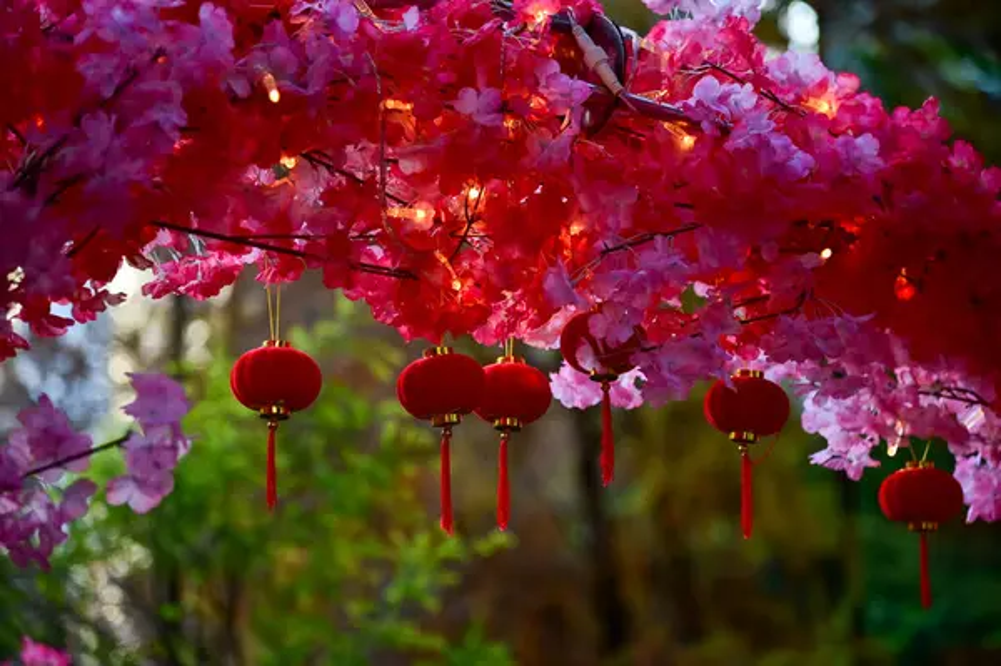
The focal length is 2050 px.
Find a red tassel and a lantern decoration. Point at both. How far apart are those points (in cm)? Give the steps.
Red tassel: at (446, 479), depth ≈ 147.2 cm
Lantern decoration: at (511, 411), depth ≈ 151.0 cm
Offset across the image ≈ 6.7 cm
Depth offset = 151.0 − 147.2 = 3.8 cm
Distance = √(offset across the image² + depth offset²) = √(6.7² + 3.8²) = 7.7 cm
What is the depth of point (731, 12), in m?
1.510
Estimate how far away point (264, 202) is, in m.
1.346
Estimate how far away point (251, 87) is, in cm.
129.2
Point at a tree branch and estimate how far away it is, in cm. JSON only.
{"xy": [284, 251], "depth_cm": 135.7}
